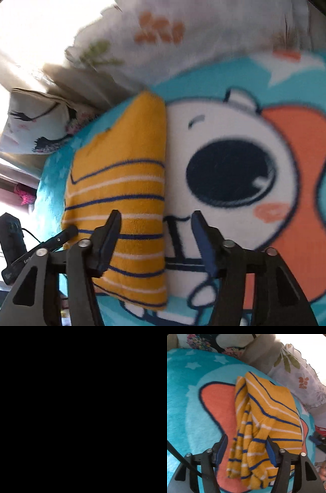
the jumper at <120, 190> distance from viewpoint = 0.172 metres
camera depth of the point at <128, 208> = 0.157 metres
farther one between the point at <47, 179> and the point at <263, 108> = the point at <47, 179>
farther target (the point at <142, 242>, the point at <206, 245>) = the point at <142, 242>
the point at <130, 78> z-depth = 0.312 metres
